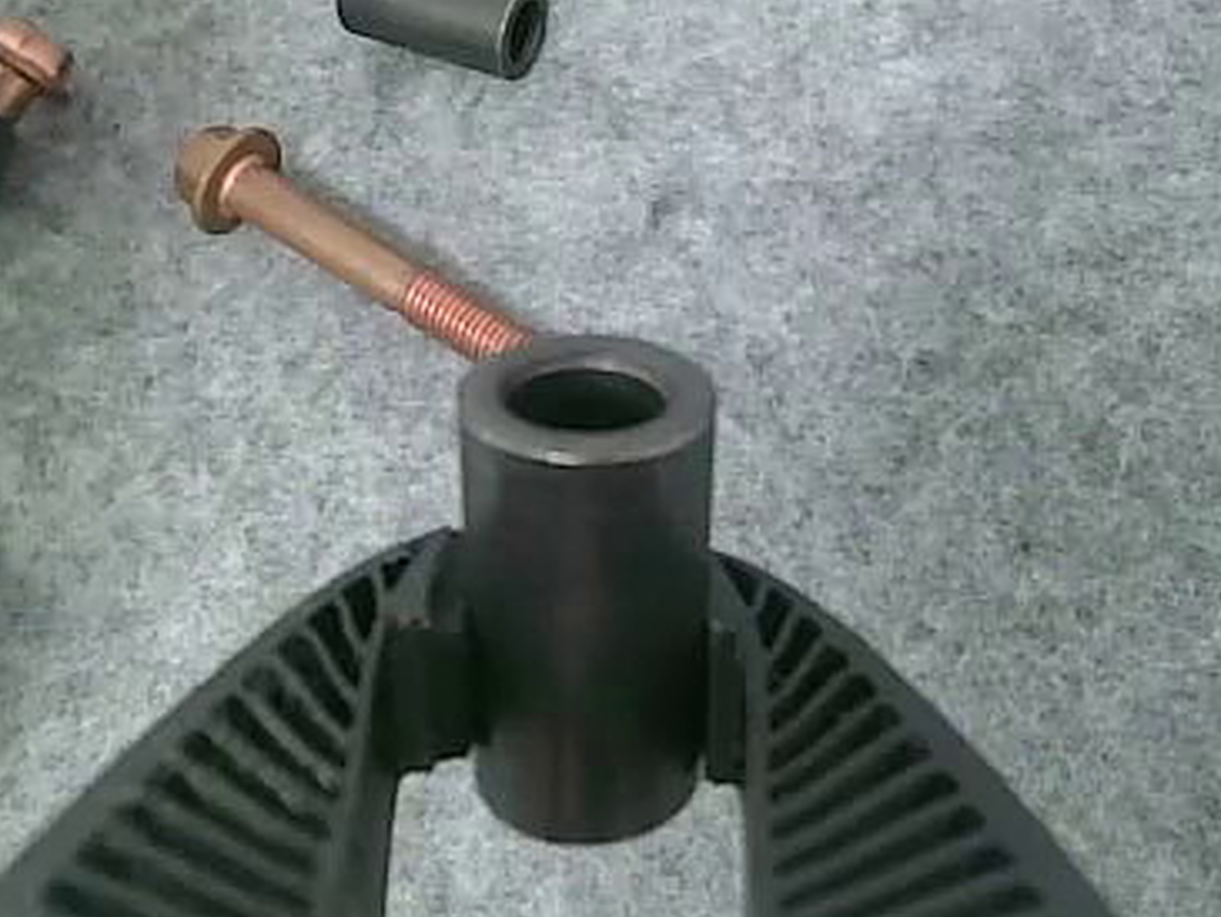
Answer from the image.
- How long is the black sleeve in reality? Report lengths in millimeters. Roughly is fine.
= 42
- Find the true width of the black sleeve. Report lengths in millimeters. Roughly is fine.
= 20
- what is distance of the black sleeve to the camera
Report lengths in millimeters. Roughly is fine.
= 111
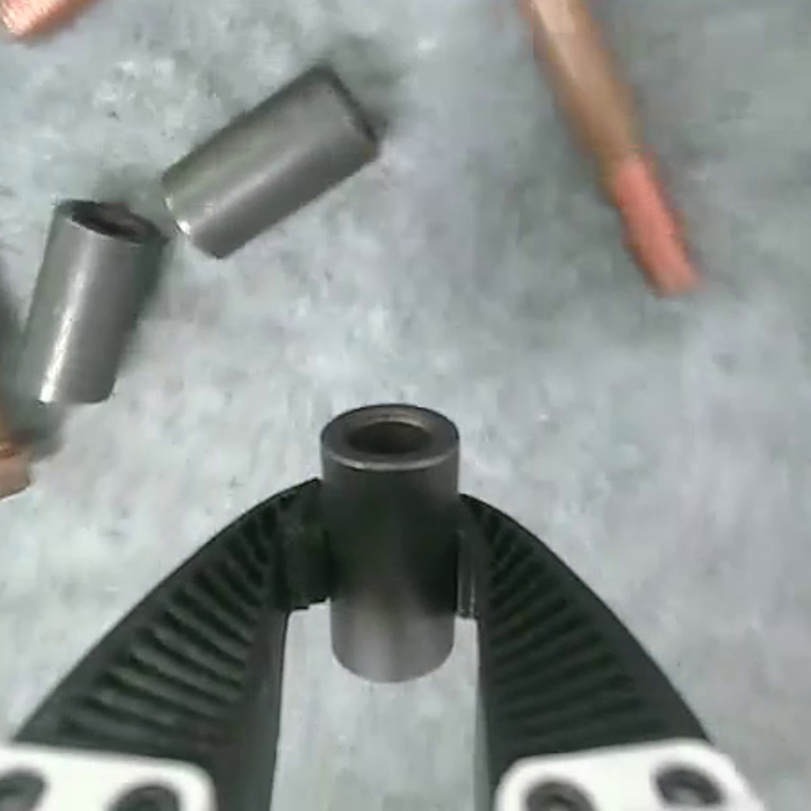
- How long is the dark upright sleeve in reality? Report lengths in millimeters. Roughly is fine.
= 43
- Find the true width of the dark upright sleeve. Report lengths in millimeters. Roughly is fine.
= 19
- what is distance of the dark upright sleeve to the camera
Report lengths in millimeters. Roughly is fine.
= 111
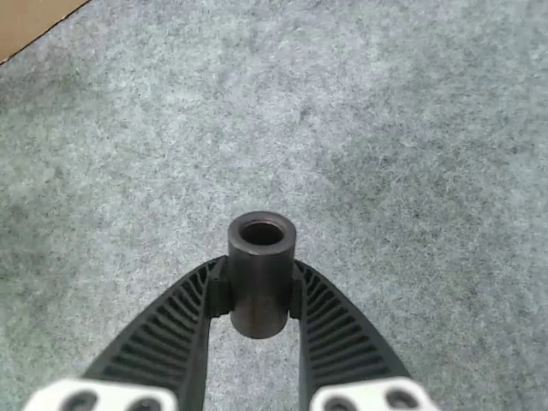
- How long is the dark metal sleeve in reality? Report lengths in millimeters. Roughly is fine.
= 43
- Find the true width of the dark metal sleeve. Report lengths in millimeters. Roughly is fine.
= 20
- what is distance of the dark metal sleeve to the camera
Report lengths in millimeters. Roughly is fine.
= 111
